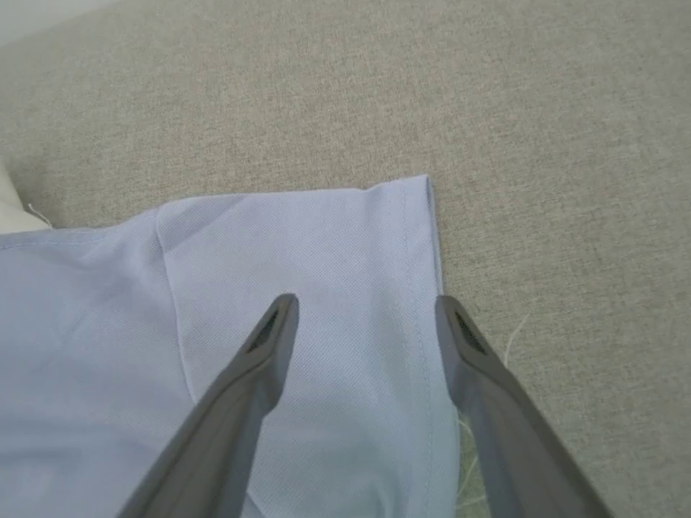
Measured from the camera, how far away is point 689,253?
148mm

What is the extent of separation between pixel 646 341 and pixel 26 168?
14.88 inches

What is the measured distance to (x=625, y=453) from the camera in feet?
0.426

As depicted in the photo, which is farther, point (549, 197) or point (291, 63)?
point (291, 63)

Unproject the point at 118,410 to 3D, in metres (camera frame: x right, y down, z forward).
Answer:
(-0.105, 0.070, 0.168)

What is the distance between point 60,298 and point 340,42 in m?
0.221

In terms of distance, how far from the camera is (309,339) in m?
0.159

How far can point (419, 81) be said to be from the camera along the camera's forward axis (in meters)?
0.211

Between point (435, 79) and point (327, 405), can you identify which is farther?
point (435, 79)

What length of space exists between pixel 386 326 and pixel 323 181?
3.45 inches

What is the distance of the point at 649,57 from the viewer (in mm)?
186

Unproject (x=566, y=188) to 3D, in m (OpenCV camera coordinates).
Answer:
(0.110, -0.035, 0.170)

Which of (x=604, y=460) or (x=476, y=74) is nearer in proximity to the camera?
(x=604, y=460)

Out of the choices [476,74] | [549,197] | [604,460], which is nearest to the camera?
[604,460]

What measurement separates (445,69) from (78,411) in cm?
26.7

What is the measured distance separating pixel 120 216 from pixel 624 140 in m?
0.285

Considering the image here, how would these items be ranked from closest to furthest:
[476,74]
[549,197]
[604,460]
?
[604,460], [549,197], [476,74]

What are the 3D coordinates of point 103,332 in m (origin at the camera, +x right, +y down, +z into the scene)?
(-0.118, 0.036, 0.179)

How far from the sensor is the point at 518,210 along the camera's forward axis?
170 mm

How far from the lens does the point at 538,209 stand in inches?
6.62

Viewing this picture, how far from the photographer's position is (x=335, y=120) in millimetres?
209

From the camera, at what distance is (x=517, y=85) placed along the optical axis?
198 mm
